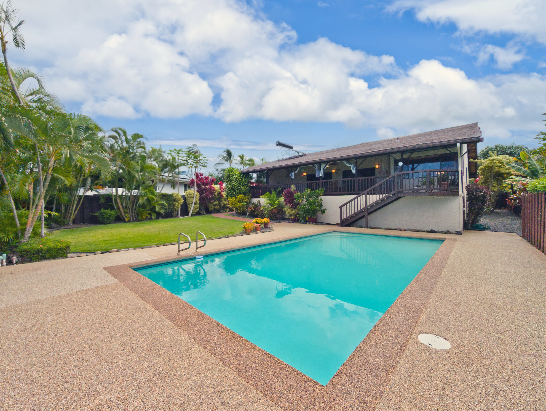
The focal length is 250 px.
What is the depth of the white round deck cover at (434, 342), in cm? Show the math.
Edge pixels: (417, 336), (451, 346)
Physical span ≈ 37.7 cm
Span in the image = sqrt((451 - 417)^2 + (346 - 336)^2) = 35 px
Distance from the camera = focal length * physical span / span in the image = 250 * 37.7 / 35 = 269.3 cm
